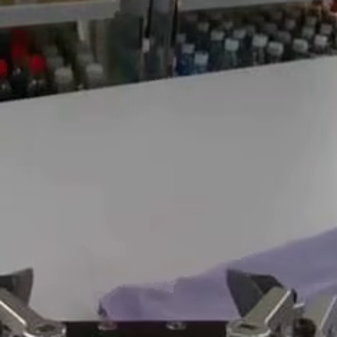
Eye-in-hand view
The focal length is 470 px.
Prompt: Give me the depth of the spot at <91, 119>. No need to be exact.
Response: 0.40 metres

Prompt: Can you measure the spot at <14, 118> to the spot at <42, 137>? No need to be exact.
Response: 0.04 metres

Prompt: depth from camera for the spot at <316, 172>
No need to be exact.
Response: 0.38 metres

